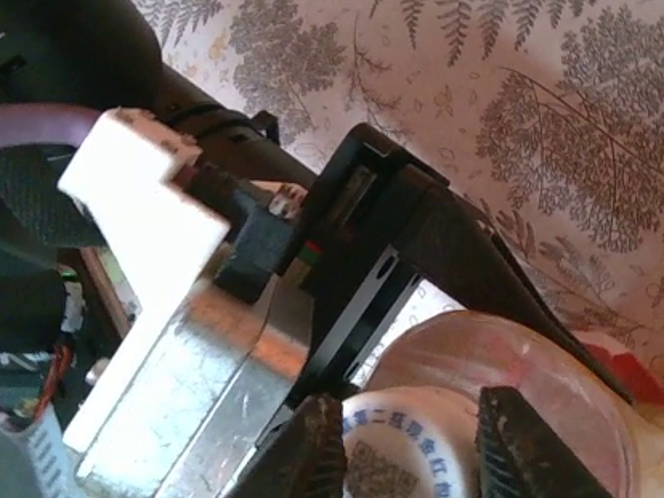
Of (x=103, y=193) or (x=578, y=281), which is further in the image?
(x=578, y=281)

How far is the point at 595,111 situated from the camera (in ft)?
0.898

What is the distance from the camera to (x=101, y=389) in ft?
0.393

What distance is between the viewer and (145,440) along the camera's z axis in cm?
12.0

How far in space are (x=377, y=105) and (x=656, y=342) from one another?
0.195 meters

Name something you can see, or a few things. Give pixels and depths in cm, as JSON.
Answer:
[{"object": "white cap", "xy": [398, 492], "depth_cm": 9.5}]

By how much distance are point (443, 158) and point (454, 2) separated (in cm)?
9.1

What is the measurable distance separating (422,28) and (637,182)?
153mm

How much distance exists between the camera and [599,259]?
0.262 meters

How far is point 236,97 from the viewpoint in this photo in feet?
1.417

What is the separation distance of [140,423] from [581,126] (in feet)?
0.769

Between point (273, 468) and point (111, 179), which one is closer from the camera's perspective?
point (273, 468)

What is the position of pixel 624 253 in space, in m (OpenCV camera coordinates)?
(0.125, 0.002, 0.255)

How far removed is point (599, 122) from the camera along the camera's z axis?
27.2cm

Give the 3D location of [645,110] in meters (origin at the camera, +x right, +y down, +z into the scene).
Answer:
(0.138, -0.061, 0.260)

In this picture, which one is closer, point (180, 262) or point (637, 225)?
point (180, 262)

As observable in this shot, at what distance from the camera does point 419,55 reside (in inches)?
13.48

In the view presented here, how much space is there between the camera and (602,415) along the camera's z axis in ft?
0.392
